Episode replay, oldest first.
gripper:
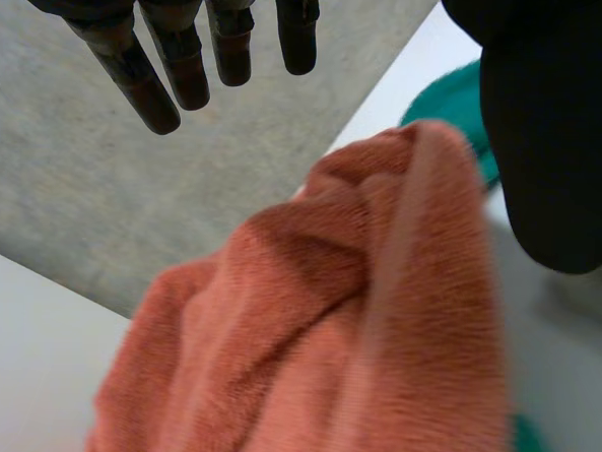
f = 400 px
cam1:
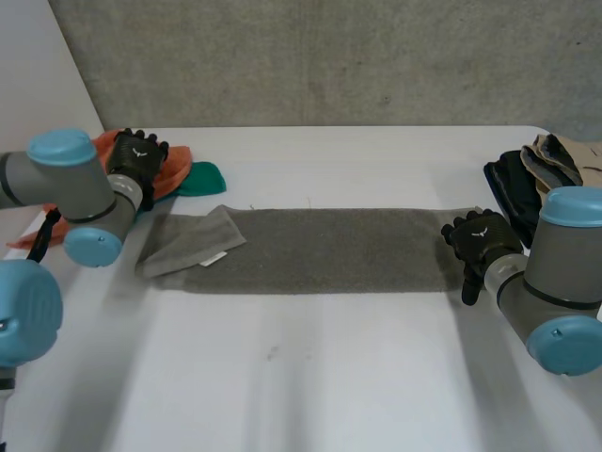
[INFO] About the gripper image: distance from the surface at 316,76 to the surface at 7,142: 34.7 centimetres
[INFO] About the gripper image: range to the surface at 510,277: 16.0 centimetres
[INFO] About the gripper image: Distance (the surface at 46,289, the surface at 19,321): 7.1 centimetres
